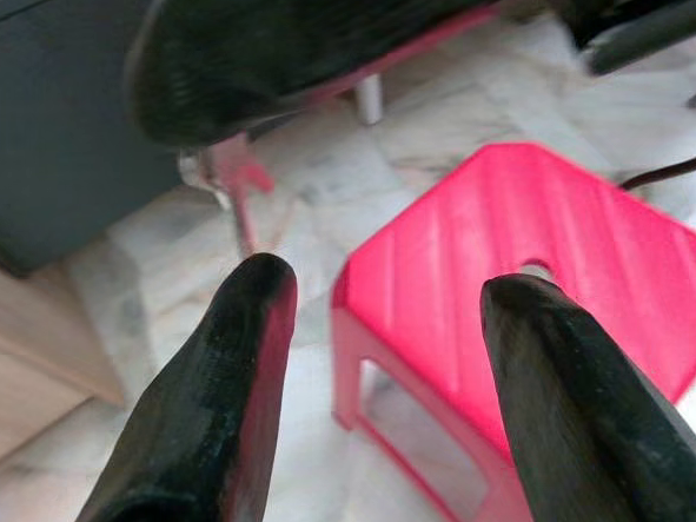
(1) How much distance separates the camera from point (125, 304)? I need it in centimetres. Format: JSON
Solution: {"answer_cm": 96}
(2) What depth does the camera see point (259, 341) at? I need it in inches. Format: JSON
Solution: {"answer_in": 3}
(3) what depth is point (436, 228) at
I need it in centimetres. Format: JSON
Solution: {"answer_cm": 44}
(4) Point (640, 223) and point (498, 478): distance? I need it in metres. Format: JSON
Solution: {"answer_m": 0.25}
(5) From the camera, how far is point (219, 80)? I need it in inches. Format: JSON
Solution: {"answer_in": 3}
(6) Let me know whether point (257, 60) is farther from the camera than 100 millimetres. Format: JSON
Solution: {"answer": false}
